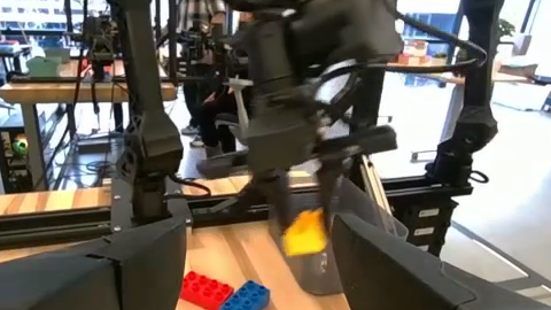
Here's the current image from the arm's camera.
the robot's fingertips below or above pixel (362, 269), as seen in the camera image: Above.
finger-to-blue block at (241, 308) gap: 34.0 centimetres.
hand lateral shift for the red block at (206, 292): 3.3 centimetres to the left.
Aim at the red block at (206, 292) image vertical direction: Down.
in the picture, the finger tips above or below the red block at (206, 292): Above.
